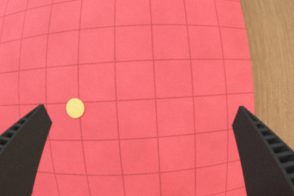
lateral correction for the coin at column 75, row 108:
Left
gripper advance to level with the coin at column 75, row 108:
8.2 cm
